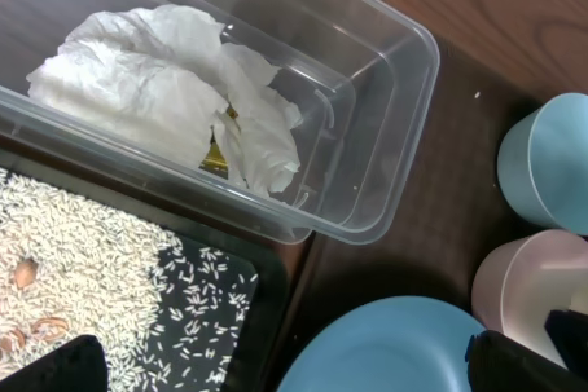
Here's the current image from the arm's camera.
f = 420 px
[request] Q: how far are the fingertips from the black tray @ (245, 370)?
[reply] Looks like 21.2cm.
